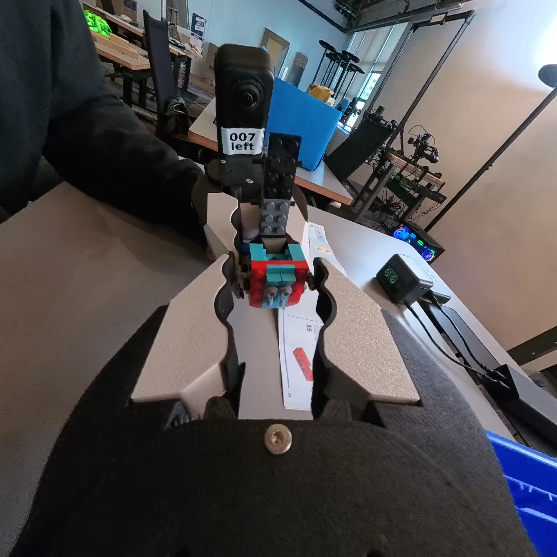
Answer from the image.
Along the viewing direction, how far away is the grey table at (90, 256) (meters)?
0.230
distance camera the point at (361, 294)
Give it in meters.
0.102
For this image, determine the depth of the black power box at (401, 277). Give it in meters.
0.400
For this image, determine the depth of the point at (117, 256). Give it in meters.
0.243
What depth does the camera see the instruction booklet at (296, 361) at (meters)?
0.238
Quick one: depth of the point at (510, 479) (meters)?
0.142
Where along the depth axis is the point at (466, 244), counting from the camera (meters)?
2.539
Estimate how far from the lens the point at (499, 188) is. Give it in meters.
2.367
